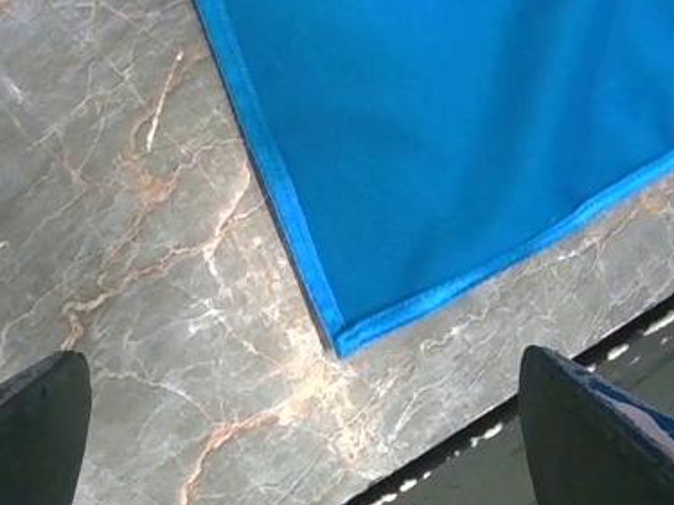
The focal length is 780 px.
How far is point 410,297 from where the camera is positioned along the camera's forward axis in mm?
288

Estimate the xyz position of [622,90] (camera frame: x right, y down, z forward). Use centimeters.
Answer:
(11.5, -6.5, 31.7)

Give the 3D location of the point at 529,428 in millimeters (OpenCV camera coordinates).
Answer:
(35, 32, 143)

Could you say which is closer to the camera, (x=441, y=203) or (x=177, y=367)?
(x=177, y=367)

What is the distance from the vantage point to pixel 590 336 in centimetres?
32.6

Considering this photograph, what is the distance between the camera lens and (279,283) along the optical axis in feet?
0.884

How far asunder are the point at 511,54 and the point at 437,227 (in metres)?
0.071

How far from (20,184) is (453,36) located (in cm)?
15.8

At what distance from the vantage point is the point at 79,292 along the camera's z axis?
244 mm

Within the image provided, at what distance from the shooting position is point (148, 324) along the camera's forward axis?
0.253 m

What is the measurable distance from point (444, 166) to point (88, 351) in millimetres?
141

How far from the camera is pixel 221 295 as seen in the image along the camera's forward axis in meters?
0.262

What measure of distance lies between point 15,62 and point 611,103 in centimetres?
22.3

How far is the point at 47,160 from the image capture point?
236 millimetres

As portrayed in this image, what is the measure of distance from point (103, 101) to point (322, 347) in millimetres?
112

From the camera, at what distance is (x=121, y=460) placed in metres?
0.254

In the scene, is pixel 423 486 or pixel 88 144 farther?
pixel 423 486

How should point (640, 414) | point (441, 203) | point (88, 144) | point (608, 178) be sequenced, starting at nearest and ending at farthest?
point (640, 414), point (88, 144), point (441, 203), point (608, 178)

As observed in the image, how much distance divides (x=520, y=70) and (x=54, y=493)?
0.234 m

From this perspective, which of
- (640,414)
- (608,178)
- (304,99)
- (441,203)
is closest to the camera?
(640,414)

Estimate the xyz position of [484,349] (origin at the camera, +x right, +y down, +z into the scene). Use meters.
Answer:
(0.057, 0.038, 0.306)

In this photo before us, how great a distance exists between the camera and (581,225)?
31.8cm

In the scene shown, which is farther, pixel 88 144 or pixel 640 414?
pixel 88 144
